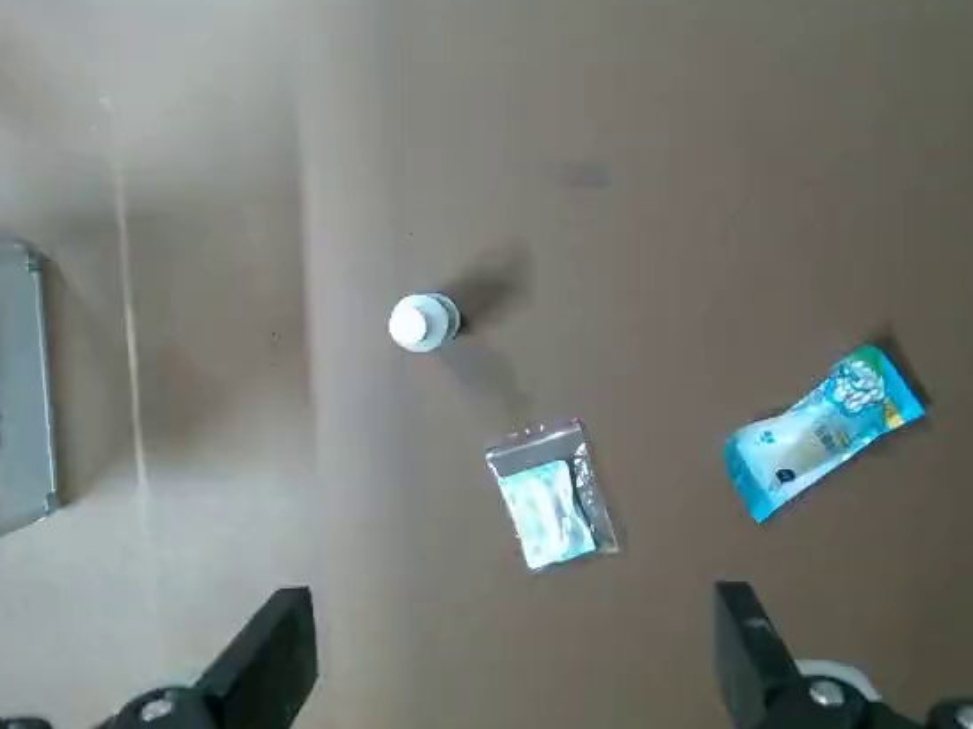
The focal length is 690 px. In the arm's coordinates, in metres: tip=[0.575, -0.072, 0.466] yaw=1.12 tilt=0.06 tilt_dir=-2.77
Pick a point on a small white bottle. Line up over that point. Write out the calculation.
Small white bottle: at (422, 322)
Going straight down, the gripper lands at: (571, 371)
Offset right in the picture ≈ -0.110 m
Offset up in the picture ≈ 0.048 m
Picture right, in the arm's axes = (cos(yaw), sin(yaw)) = (cos(1.12), sin(1.12)) = (0.436, 0.900)
Picture up, in the arm's axes = (-sin(yaw), cos(yaw)) = (-0.900, 0.436)
Move = offset right × picture right + offset up × picture up = -0.110 × (0.436, 0.900) + 0.048 × (-0.900, 0.436) = (-0.091, -0.078) m
Goal = tip + move = (0.575, -0.072) + (-0.091, -0.078) = (0.484, -0.150) m
Distance to move = √((-0.091)² + (-0.078)²) = 0.120 m
Lined up already (within 0.02 m)? 0.120 ≥ 0.02, so no
